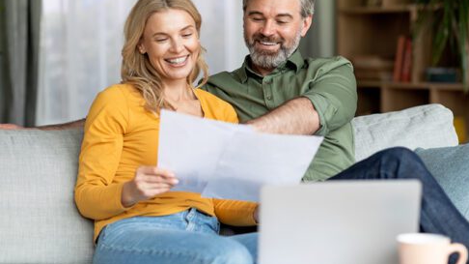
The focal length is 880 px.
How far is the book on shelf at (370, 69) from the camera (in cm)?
521.5
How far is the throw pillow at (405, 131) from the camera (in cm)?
269.3
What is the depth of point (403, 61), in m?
5.041
